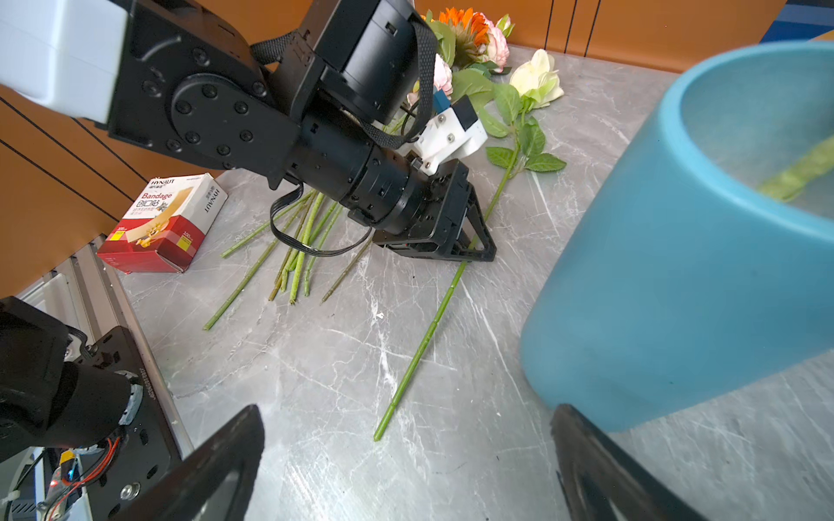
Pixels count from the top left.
Query: Would a small rightward shift of the gripper, as seen by the wrist camera, take it toward or away from the blue vase?
Result: Toward
Query: Pulling the bandage box at (154, 241) toward the side edge of the photo it's closest to: right or left?
Result: Left
